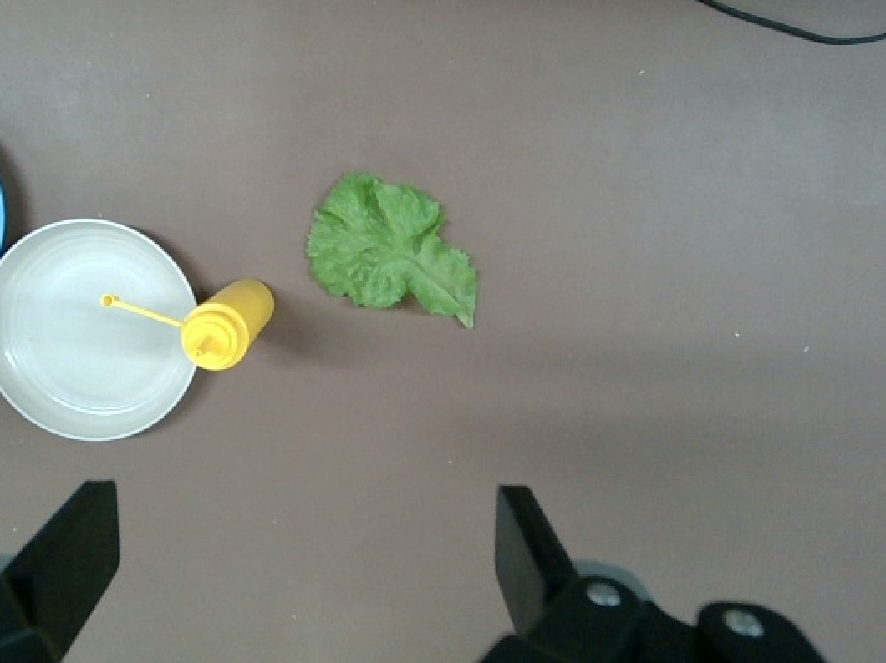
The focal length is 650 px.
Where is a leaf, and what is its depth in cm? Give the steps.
Position in the image: (375, 246)
Opposite edges: (311, 229), (468, 260)
Apparent size = sqrt((468 - 311)^2 + (260 - 229)^2) = 160 px
Physical size ≈ 14.1 cm
Distance from the camera = focal length * physical size / apparent size = 650 * 14.1 / 160 = 57.3 cm
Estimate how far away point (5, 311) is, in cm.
57.3
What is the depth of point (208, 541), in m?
0.609
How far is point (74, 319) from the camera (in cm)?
58.4
